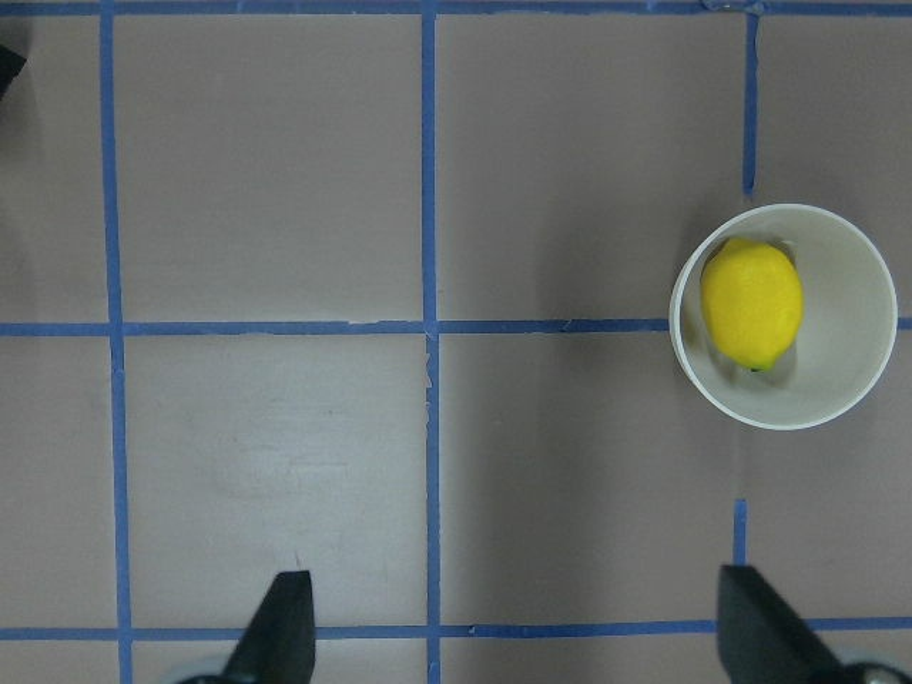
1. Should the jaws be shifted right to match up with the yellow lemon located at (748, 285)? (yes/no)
Yes.
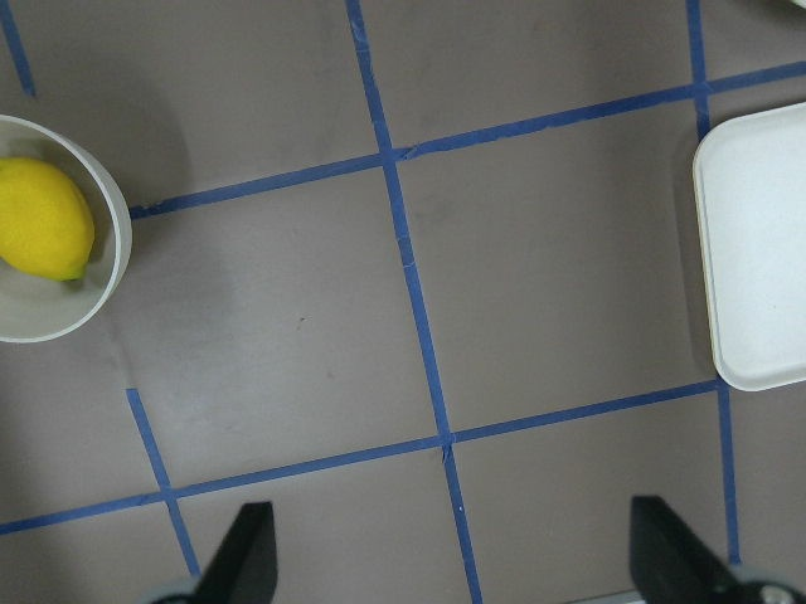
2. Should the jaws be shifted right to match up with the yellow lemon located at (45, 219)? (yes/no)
No.
